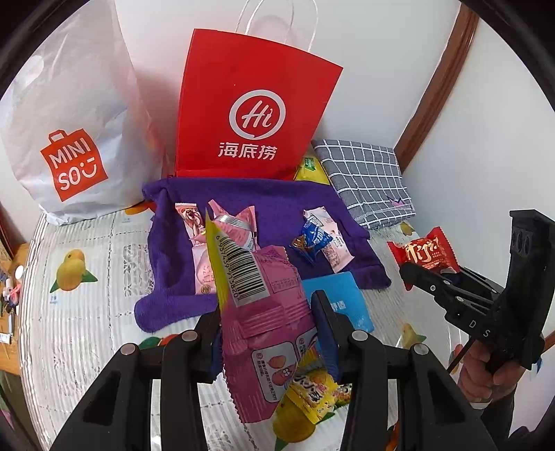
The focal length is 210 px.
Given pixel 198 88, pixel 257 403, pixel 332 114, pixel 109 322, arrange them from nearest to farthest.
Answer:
pixel 257 403 < pixel 109 322 < pixel 198 88 < pixel 332 114

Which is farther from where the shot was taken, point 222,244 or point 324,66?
point 324,66

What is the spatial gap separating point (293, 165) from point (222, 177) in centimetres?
13.1

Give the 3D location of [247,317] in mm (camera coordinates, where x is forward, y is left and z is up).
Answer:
(86, 11, -32)

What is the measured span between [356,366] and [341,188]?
1.317ft

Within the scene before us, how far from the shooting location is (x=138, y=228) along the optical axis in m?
0.269

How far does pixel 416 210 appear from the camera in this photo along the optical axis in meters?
0.631

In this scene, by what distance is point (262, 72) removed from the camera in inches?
8.44

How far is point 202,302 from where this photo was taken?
0.695 feet

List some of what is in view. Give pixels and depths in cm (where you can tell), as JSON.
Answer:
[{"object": "red paper bag", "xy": [253, 104], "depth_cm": 25.3}, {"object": "white MINISO bag", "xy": [73, 139]}, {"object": "purple towel", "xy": [278, 201], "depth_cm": 39.2}]

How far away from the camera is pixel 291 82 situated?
0.239 metres

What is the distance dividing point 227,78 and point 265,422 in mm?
408

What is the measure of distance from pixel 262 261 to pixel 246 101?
0.820 ft

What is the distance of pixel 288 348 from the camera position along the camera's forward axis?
8.6cm

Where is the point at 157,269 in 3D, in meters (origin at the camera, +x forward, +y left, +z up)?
(0.211, 0.129, -0.031)

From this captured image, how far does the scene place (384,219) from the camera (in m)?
0.433

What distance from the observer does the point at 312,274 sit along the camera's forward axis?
31.5cm

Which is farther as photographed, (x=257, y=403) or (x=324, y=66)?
(x=324, y=66)
